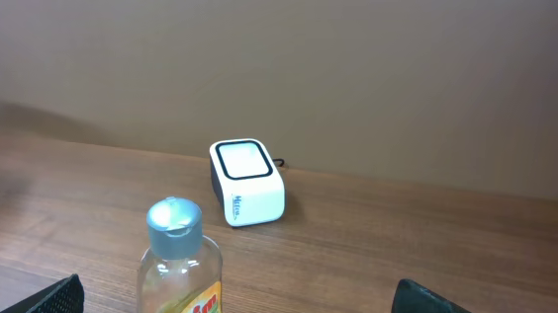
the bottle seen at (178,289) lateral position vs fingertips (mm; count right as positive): -35
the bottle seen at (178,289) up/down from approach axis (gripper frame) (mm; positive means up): -66
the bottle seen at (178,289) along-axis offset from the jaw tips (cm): 7
